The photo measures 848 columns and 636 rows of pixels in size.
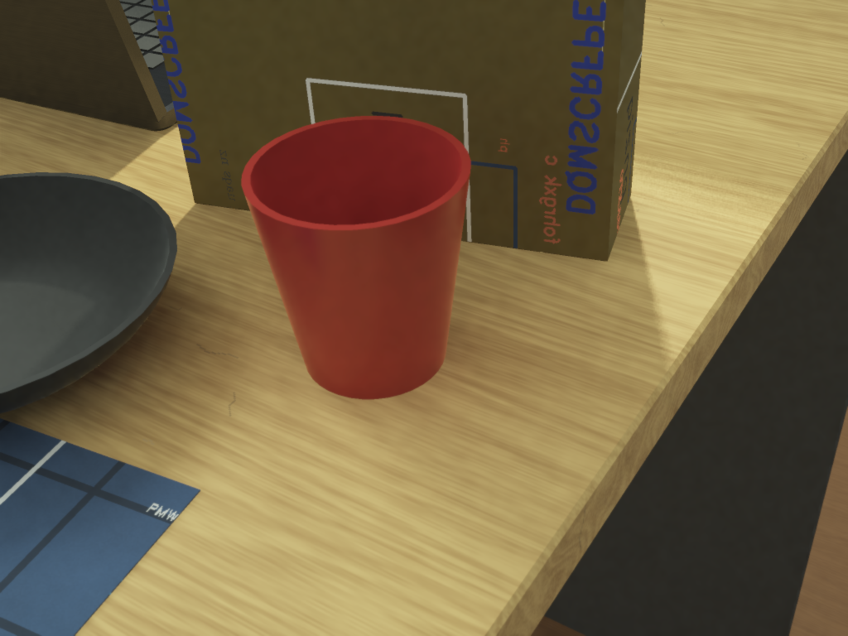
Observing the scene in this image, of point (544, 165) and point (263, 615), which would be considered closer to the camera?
point (263, 615)

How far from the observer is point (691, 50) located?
604 mm

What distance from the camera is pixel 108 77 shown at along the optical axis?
53.9 centimetres

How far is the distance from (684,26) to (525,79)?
270 millimetres

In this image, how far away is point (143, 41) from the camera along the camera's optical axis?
2.046 ft

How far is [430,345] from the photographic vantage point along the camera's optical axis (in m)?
0.373

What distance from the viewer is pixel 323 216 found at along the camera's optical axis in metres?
0.394

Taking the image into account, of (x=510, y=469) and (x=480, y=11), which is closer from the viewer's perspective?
(x=510, y=469)

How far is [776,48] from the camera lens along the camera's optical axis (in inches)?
23.62

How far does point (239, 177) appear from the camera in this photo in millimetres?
477

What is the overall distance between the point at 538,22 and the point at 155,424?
0.201 m

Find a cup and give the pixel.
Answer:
(369, 273)

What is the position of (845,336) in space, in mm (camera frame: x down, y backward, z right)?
(14, -815, 325)

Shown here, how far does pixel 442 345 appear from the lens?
0.384 m

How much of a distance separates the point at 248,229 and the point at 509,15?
15.8 centimetres

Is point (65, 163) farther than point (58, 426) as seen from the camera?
Yes

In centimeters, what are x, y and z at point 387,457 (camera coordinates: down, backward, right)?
(4.7, -35.6, -1.2)

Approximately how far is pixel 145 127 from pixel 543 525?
1.106 ft
